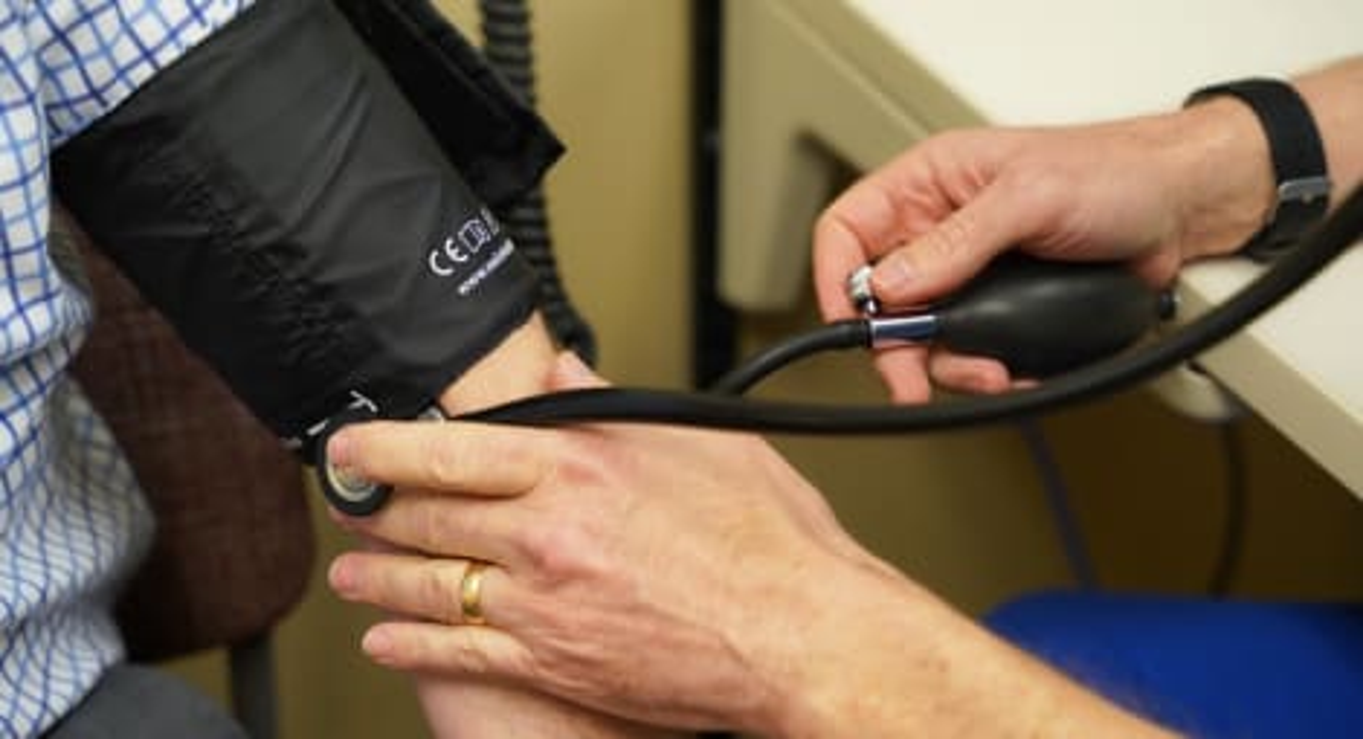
- The wristwatch seen at [1286, 160] further away than the spot at [108, 120]? True or false?
- true
- Order the spot at [1161, 68] and the spot at [47, 79] by distance to the camera: which is closest?
- the spot at [47, 79]
- Q: distance between the spot at [108, 120] and the wristwatch seen at [1286, 160]? Round it.
- 16in
- what depth is the spot at [952, 244] at
Round it.
- 35in
